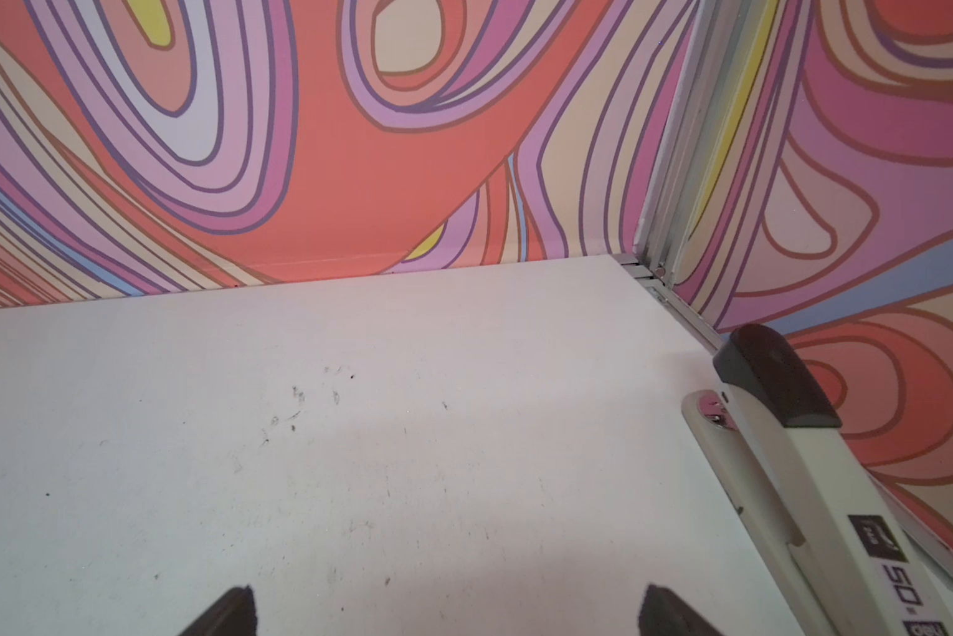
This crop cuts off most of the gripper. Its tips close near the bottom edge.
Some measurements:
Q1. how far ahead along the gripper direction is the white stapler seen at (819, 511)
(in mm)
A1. Looks like 68 mm.

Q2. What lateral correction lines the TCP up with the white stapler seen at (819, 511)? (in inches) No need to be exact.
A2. Something like 6 in to the right.

